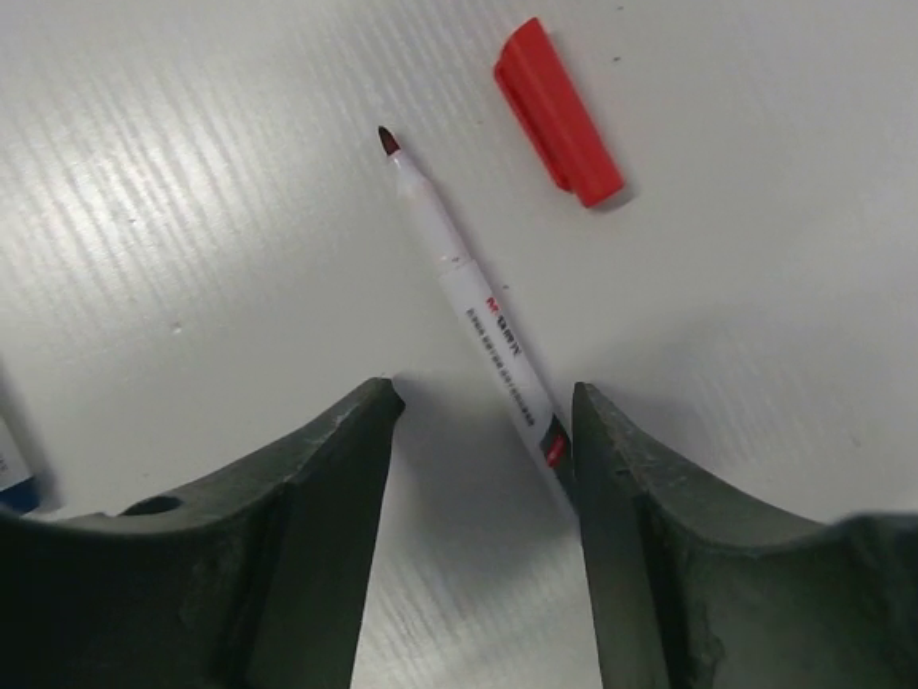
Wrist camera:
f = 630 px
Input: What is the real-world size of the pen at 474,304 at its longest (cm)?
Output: 9.8 centimeters
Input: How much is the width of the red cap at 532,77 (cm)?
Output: 1.4 centimeters
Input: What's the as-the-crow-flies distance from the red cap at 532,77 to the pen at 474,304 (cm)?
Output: 5.2 centimeters
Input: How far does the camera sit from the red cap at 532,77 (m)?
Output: 0.134 meters
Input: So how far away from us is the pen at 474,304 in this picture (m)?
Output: 0.148 meters
